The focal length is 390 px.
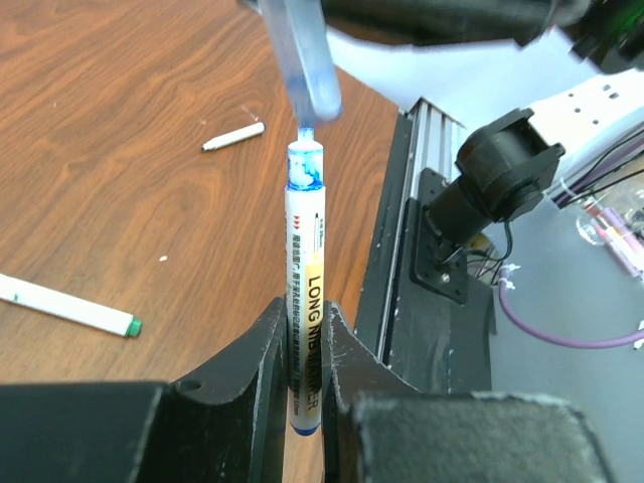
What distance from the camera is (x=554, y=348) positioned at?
0.45m

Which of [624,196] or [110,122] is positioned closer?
[110,122]

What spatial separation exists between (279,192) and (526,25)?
0.29m

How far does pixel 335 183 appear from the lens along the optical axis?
1.426ft

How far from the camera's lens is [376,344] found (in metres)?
0.34

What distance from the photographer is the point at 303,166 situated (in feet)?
0.33

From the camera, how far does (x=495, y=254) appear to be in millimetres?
497

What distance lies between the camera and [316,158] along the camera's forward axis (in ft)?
0.34

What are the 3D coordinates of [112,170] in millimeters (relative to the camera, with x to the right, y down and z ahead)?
(-170, -59, 307)

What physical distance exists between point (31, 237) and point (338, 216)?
0.26 meters

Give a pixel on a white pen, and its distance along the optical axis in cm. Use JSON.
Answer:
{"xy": [305, 303], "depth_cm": 11.6}

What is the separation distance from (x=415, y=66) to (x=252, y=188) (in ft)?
1.34

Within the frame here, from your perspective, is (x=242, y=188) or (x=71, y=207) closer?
(x=71, y=207)

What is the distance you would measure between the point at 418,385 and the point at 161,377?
204 millimetres

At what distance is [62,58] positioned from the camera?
34.4 centimetres

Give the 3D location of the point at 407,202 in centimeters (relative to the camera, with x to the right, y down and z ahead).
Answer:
(9.6, -5.1, 48.0)

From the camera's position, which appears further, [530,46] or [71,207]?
[530,46]

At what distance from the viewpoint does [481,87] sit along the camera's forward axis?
62.8cm
